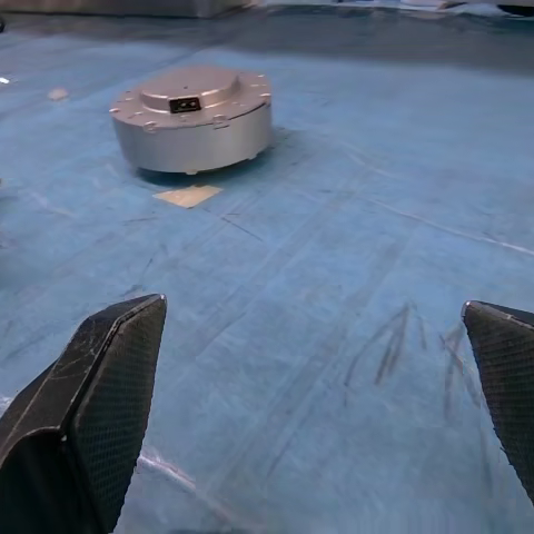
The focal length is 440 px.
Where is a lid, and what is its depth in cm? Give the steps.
Pixel: (189, 87)
Opposite edges: (117, 136), (270, 102)
Span in pixels = √((270 − 117)² + (136 − 102)²) = 157 px
True span ≈ 8.5 cm
Distance = focal length × true span / span in pixels = 440 × 8.5 / 157 = 23.8 cm
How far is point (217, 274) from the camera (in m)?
0.178
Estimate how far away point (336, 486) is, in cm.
10.9
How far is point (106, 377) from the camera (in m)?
0.069
